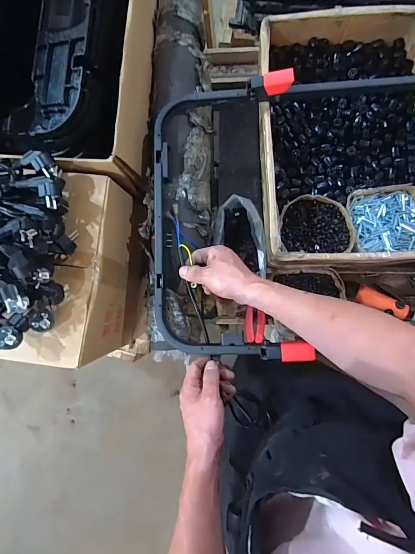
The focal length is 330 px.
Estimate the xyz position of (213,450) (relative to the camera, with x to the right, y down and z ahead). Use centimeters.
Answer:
(1.0, 25.1, 51.9)

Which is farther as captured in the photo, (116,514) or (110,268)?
(116,514)

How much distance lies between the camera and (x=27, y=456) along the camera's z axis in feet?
5.300

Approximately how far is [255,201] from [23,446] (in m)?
1.571

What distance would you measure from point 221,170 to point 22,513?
1758mm

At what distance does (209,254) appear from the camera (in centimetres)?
55.6

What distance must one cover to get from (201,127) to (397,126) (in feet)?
1.475

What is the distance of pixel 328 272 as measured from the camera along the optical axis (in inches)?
29.72

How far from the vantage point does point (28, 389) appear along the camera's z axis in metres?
1.607

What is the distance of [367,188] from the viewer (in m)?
0.705

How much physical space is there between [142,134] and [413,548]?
0.708 meters

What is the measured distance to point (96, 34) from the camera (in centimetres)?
54.9

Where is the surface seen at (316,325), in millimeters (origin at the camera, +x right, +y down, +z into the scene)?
(152, 64, 464)

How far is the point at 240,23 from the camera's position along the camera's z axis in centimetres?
143.7

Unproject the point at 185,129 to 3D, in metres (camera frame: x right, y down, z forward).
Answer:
(-0.046, -0.309, 0.642)

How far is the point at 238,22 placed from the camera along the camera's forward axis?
1432mm

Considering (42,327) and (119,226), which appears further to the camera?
(119,226)

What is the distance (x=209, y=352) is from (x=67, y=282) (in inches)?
11.26

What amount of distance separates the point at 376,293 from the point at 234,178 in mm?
453

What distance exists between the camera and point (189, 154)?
2.045ft

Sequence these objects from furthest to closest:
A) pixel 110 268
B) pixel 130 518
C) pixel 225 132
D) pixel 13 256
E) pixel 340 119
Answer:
pixel 130 518, pixel 225 132, pixel 340 119, pixel 110 268, pixel 13 256

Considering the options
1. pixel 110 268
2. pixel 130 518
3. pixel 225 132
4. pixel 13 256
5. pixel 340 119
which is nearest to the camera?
pixel 13 256

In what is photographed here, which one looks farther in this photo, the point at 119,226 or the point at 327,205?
the point at 327,205
